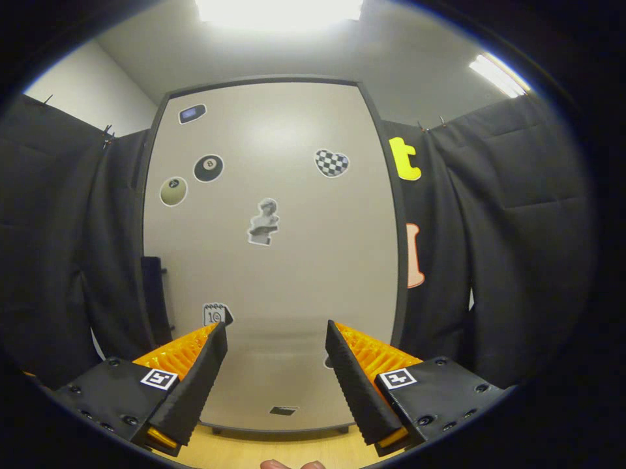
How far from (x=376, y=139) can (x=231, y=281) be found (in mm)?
331

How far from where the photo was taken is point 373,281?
0.279m

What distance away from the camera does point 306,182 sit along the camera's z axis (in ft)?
0.887

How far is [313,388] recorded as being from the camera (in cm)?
24.7

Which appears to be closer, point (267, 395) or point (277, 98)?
point (267, 395)

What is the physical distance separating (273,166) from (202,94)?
0.236m

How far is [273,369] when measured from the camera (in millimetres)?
239

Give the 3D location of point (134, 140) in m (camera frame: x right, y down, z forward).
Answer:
(-1.013, -0.665, 0.762)

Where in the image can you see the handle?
[154,293]

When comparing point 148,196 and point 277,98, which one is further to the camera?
point 277,98

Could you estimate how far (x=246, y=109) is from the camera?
268mm

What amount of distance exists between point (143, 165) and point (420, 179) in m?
1.076

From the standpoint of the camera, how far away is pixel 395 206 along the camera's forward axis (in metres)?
0.294

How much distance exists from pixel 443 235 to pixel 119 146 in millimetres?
1808

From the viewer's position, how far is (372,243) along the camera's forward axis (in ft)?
0.927

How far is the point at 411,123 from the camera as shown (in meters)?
0.995

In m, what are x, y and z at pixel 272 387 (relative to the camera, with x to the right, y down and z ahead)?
(-0.049, 0.269, 0.235)

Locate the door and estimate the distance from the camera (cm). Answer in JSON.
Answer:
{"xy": [275, 260], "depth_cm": 25.3}
